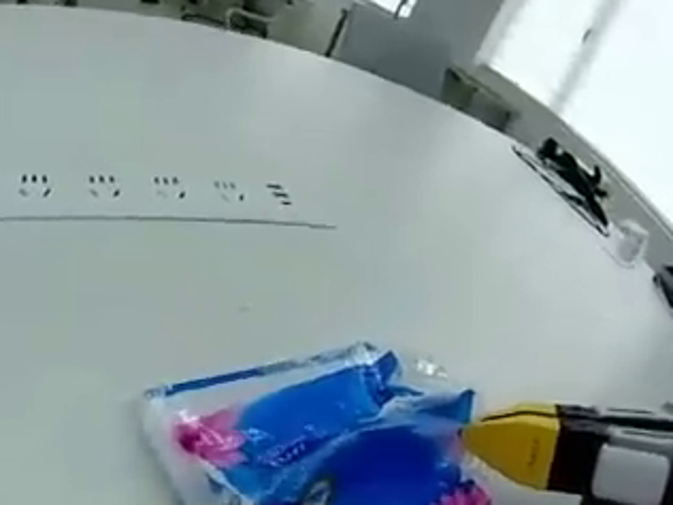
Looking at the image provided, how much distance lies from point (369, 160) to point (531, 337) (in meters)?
0.24

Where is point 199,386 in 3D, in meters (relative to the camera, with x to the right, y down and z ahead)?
(-0.054, 0.053, 0.167)

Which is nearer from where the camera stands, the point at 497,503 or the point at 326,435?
the point at 326,435

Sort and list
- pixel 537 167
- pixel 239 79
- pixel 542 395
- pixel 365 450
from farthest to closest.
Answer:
1. pixel 537 167
2. pixel 239 79
3. pixel 542 395
4. pixel 365 450

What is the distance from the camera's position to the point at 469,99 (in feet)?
6.45

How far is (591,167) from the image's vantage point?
195.2 cm

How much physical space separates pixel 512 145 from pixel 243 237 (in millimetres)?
1185

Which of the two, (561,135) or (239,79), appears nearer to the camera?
(239,79)

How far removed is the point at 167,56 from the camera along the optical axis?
1.606ft

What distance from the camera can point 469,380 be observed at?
0.878 feet

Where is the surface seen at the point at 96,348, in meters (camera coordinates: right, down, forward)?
(-0.096, 0.037, 0.160)

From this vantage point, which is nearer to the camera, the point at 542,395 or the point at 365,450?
the point at 365,450

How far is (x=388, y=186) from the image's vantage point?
17.32 inches

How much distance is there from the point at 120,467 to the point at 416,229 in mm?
316

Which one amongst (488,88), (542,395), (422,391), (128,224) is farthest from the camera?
(488,88)

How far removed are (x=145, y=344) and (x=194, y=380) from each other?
0.03m

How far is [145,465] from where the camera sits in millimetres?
134

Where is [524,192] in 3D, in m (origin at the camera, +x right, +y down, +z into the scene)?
(0.359, -0.120, 0.794)

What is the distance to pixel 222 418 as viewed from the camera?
0.15 meters

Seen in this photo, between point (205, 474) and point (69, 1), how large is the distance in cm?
281.2

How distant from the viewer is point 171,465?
133 millimetres

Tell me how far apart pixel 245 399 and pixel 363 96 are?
653mm

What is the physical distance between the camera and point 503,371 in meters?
0.30
